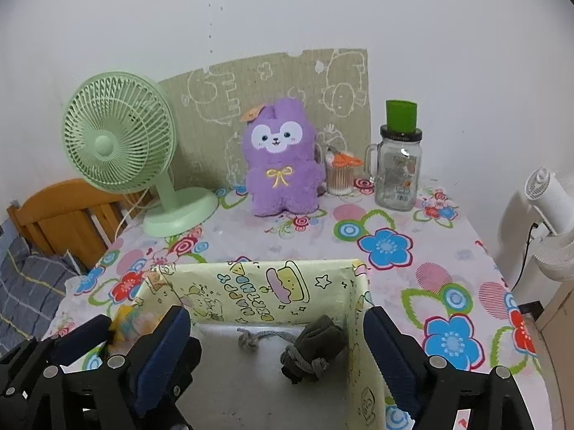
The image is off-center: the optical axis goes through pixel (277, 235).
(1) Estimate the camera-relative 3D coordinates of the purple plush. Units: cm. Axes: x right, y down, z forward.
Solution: 1.2, -10.5, 41.3
